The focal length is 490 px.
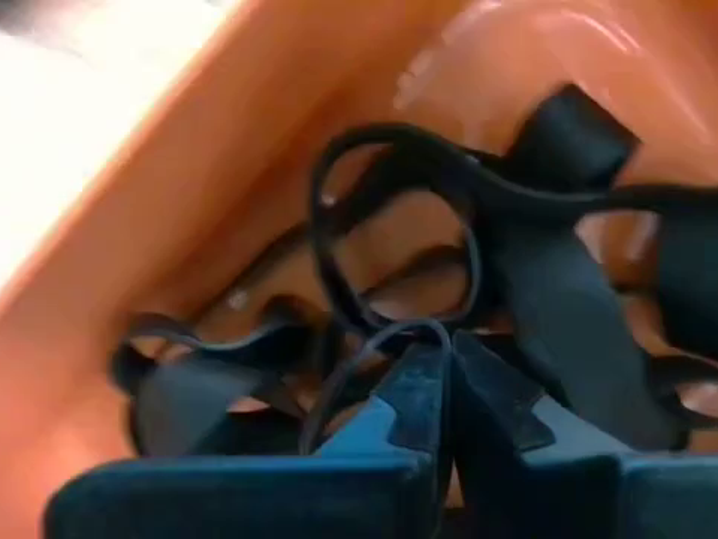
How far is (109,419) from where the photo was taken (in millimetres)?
160

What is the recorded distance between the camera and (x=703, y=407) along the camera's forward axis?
5.51 inches

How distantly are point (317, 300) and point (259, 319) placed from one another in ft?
0.060

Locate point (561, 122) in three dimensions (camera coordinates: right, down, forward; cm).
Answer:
(4.9, -3.5, 11.2)

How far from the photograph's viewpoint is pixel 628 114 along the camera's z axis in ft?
0.417

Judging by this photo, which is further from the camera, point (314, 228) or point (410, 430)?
point (314, 228)

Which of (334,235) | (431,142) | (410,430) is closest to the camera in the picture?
(410,430)

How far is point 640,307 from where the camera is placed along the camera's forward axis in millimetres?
139

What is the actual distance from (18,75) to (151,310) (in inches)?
2.99

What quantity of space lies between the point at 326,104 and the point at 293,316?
0.060 meters

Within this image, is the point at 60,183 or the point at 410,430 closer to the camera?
the point at 410,430

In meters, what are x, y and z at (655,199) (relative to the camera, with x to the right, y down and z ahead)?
(0.081, -0.019, 0.125)

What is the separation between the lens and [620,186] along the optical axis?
0.131 m

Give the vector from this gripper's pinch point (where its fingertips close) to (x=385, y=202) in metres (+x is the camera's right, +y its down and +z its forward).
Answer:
(-0.013, -0.037, 0.028)

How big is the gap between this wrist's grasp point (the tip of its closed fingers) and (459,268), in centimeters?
3.9

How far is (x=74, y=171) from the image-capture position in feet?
0.495

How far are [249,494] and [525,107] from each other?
4.91 inches

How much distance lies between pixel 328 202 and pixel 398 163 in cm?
2.3

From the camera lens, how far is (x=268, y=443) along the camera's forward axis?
0.129 m

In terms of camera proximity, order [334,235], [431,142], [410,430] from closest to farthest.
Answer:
[410,430], [431,142], [334,235]

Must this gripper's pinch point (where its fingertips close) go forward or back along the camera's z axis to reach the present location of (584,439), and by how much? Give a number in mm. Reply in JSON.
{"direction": "back", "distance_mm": 49}

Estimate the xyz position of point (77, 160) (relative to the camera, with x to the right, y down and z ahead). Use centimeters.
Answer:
(-8.3, -3.2, 15.0)

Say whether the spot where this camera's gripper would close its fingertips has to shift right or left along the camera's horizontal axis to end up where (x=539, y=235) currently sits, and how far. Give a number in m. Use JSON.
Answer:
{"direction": "right", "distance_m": 0.023}

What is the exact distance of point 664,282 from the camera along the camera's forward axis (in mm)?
131

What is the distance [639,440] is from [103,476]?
124 mm

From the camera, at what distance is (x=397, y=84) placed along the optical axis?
0.132 metres
